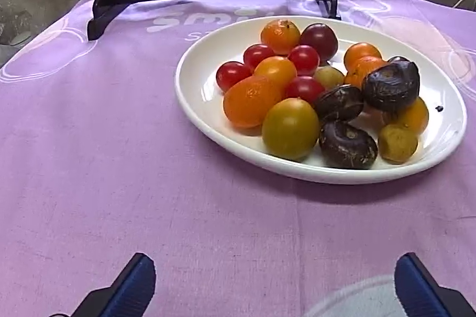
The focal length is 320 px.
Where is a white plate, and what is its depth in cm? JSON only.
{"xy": [213, 45], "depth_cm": 30.0}
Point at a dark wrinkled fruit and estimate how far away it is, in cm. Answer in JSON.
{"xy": [346, 146], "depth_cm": 20.4}
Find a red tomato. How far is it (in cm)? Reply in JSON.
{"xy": [230, 73], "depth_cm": 26.3}
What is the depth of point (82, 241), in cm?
17.7
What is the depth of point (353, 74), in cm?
25.4
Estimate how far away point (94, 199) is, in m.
0.20
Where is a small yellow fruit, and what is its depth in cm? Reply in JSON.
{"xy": [396, 142], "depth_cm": 21.2}
